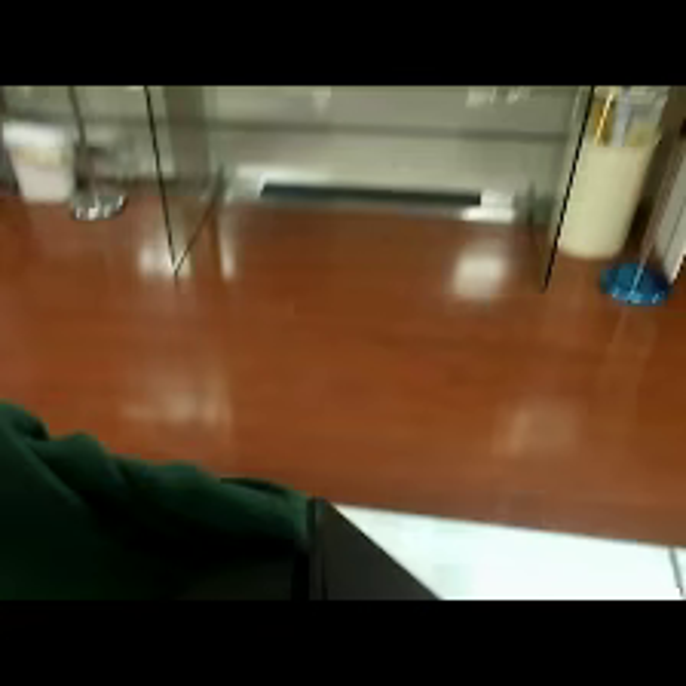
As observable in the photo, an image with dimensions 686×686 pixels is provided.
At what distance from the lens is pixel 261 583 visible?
138mm
